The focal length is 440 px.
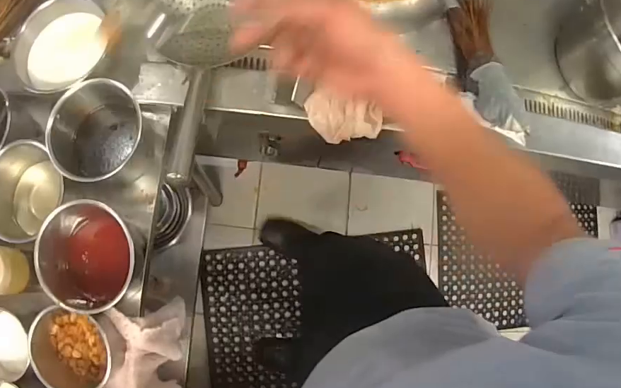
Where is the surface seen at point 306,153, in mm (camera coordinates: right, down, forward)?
(-11, -123, 1321)

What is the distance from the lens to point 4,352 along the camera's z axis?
53.4 centimetres

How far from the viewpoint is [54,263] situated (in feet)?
1.870

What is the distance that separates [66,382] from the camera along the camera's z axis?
573 mm

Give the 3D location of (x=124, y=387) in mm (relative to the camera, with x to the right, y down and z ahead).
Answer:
(-277, 301, 573)

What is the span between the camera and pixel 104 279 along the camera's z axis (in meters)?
0.642

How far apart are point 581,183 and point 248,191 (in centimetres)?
135.4

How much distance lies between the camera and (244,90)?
2.185 feet

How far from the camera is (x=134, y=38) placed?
69.7cm

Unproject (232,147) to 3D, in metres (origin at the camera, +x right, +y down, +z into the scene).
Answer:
(-0.240, -0.145, 1.326)

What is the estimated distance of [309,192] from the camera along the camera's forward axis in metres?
1.415

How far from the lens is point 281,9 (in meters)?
0.317

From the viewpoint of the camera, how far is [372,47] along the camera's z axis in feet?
1.049
